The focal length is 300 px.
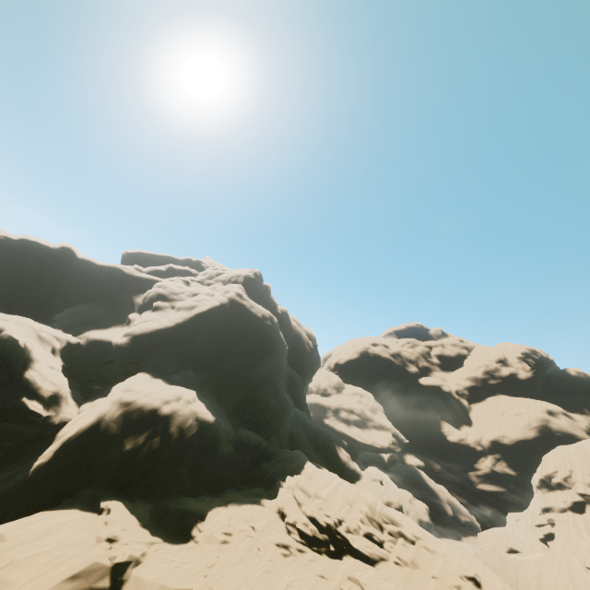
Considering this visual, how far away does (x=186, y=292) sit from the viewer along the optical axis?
147 feet

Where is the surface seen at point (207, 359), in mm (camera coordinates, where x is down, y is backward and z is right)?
(8185, -37688, -11130)

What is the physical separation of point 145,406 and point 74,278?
30.1 metres

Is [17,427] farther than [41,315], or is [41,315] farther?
[41,315]

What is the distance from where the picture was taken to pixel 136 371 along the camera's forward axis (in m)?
30.2

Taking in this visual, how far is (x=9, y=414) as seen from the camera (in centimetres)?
1973

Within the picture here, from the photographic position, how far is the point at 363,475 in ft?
145

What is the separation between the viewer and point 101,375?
29.3m

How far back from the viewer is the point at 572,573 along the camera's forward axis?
40031 mm

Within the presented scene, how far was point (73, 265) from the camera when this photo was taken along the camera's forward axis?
141 ft

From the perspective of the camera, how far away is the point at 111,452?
20625 mm

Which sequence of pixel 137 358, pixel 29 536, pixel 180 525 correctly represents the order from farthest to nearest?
pixel 137 358 > pixel 180 525 > pixel 29 536

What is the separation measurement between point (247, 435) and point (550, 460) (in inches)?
2581

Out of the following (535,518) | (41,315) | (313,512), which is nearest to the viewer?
(313,512)

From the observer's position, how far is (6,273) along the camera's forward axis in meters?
39.2

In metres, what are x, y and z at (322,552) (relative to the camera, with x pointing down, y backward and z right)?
(16.05, -18.38, 1.69)

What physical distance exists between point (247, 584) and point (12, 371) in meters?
20.3

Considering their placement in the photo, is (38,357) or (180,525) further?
(38,357)

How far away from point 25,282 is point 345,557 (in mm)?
48544

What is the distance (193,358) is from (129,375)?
8.25m

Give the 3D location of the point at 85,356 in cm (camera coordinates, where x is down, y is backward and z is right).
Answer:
(628, -3022, -2148)

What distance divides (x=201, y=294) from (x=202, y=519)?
3010 centimetres

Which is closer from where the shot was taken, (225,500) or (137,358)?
(225,500)
